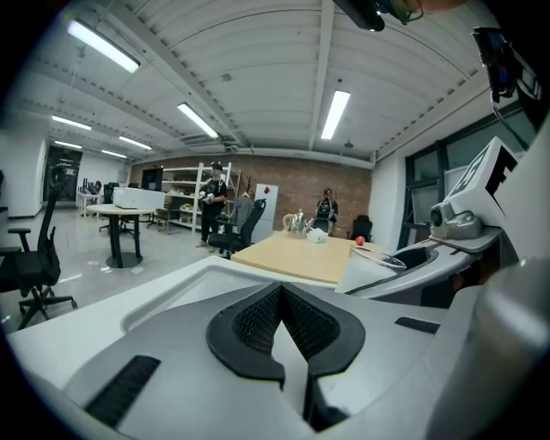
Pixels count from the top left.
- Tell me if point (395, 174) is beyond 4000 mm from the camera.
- no
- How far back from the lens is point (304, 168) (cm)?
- 348.6 cm or so.
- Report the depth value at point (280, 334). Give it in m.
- It's about 0.159 m away.
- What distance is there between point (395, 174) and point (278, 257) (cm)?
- About 317.3 cm.
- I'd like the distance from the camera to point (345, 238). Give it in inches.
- Approximately 133.9 in.
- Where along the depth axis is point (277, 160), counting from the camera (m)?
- 3.575 m from the camera.
